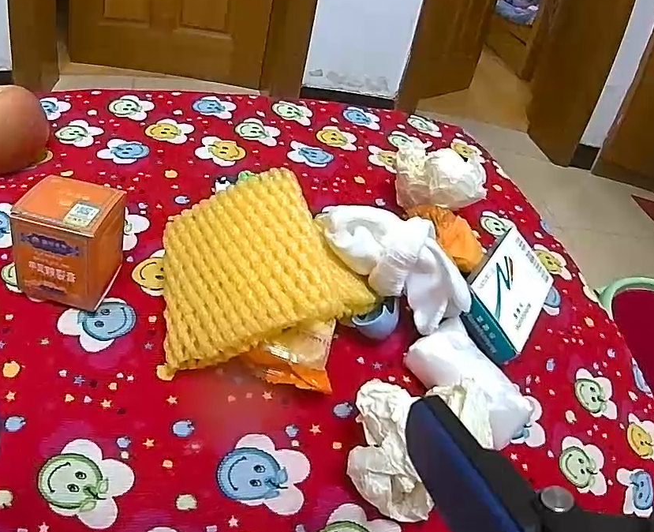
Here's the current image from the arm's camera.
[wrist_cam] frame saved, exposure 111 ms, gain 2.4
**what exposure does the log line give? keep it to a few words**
111 ms

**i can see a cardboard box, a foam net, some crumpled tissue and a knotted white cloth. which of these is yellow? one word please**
net

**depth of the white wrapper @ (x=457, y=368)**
It's roughly 0.232 m from the lens.

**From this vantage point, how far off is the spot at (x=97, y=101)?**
Close to 0.372 m.

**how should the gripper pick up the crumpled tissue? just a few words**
pinch it lightly from above

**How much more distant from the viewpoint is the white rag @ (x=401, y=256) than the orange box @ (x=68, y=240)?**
Estimated 0.047 m.

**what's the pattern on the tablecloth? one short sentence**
it has flowers with smiley faces, plus little stars and dots.

